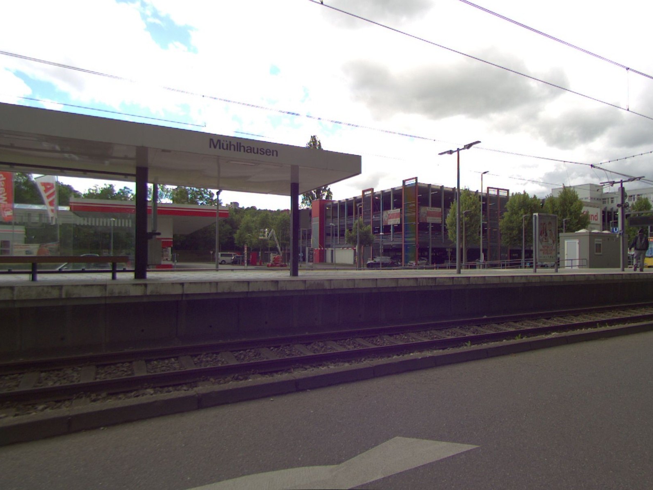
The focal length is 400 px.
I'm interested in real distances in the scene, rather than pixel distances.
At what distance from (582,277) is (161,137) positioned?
13.3m

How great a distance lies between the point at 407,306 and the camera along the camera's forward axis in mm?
10455

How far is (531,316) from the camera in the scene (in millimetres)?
10652

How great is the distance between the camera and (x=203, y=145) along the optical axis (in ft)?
25.5

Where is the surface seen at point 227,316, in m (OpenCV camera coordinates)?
(-2.01, 1.39, 8.21)

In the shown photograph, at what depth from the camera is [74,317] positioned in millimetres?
6975

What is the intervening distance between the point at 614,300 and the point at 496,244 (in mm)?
49972

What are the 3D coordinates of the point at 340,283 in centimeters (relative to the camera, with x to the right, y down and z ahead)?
(30, 79, 866)

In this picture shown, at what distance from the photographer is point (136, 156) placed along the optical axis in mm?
8426

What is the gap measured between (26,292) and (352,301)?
6.28 m

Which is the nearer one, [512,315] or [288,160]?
[288,160]

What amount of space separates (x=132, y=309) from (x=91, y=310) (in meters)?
0.64

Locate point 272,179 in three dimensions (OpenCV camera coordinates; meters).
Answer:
(-1.44, -1.66, 10.67)

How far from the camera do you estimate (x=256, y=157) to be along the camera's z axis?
817 cm

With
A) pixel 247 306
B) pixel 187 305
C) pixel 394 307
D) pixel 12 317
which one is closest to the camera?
pixel 12 317

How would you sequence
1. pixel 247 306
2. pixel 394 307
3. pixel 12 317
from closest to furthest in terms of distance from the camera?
pixel 12 317, pixel 247 306, pixel 394 307

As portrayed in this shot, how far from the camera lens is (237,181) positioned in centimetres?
1101

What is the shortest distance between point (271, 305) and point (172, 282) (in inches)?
90.6

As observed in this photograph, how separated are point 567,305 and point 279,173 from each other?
899cm

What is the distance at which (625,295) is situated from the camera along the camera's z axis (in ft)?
51.7

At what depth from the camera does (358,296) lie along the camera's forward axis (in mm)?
9723

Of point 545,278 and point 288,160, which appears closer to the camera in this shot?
point 288,160

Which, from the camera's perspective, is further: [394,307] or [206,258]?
[206,258]
